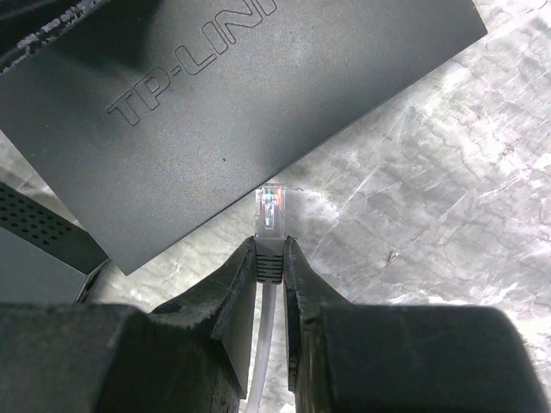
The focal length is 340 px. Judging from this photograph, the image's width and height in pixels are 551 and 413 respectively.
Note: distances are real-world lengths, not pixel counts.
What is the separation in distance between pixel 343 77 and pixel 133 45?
0.074m

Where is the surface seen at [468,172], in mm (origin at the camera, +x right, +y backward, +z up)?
(80, -145, 14)

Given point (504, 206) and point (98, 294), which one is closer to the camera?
point (504, 206)

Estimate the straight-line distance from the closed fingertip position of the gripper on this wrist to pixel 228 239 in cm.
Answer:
2.5

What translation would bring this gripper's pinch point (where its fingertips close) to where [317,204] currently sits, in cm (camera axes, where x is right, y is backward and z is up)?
(2.1, -0.6, 1.9)

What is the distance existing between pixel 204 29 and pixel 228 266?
80 mm

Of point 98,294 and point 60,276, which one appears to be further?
point 98,294

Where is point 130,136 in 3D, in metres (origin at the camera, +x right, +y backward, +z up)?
(-0.056, -0.125, 0.025)

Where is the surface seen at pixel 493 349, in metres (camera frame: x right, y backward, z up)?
(0.020, -0.031, -0.013)

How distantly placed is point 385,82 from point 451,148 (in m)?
0.045

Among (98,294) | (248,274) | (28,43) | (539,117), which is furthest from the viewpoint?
(98,294)

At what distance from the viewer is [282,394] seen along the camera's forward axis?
0.193 m

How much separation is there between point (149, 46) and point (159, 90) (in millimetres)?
15

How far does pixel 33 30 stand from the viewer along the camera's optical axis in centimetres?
7.4

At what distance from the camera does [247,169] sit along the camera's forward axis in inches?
5.09

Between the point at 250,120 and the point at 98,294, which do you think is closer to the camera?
the point at 250,120

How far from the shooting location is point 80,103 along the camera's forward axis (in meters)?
0.122

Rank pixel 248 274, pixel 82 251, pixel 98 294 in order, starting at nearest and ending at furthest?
pixel 248 274
pixel 82 251
pixel 98 294

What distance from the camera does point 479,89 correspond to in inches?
5.29

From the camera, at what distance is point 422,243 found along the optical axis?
157mm

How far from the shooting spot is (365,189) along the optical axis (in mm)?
151

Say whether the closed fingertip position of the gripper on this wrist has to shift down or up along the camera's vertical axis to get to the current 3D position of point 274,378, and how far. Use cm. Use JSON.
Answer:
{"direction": "down", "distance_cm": 7.9}

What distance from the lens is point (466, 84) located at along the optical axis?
0.440ft

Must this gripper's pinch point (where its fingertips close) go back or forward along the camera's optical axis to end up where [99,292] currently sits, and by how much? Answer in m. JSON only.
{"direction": "forward", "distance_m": 0.031}

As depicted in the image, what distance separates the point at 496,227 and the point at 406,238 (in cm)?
4.0

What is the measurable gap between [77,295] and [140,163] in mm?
74

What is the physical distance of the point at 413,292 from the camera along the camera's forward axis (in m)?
0.166
